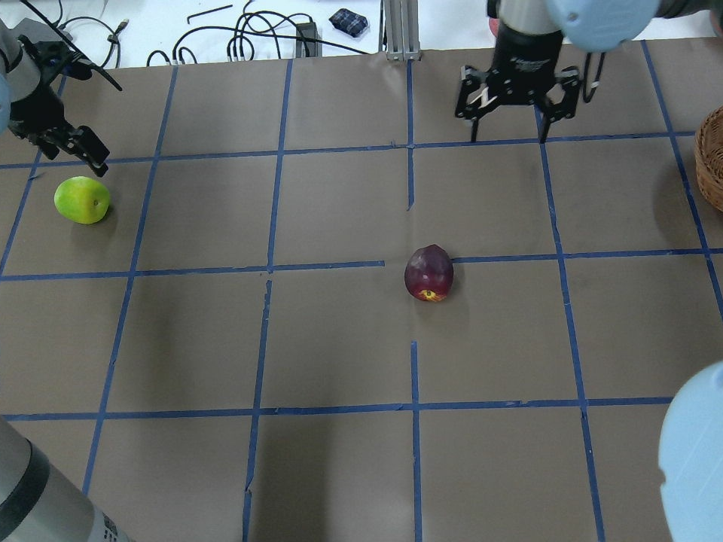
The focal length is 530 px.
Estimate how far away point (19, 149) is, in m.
1.039
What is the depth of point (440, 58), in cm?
106.7
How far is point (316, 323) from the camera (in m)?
0.850
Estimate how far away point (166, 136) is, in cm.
103.2
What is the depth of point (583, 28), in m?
0.410
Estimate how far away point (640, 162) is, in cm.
94.1
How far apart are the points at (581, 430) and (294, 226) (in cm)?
57.2
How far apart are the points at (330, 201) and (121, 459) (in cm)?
52.2
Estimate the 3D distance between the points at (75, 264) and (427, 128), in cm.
67.4
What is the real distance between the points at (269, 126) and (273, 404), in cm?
53.8
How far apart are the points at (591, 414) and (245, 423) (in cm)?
51.3
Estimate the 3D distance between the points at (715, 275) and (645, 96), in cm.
37.1
